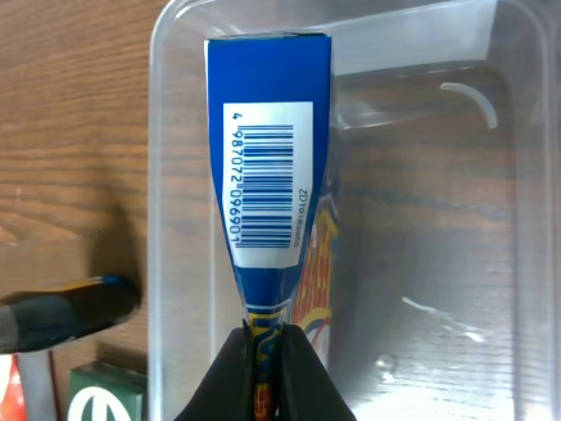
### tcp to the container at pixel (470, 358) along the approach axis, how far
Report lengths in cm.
7.5cm

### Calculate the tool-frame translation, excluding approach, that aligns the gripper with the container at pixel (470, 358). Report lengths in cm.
Right by 9.5cm and down by 7.3cm

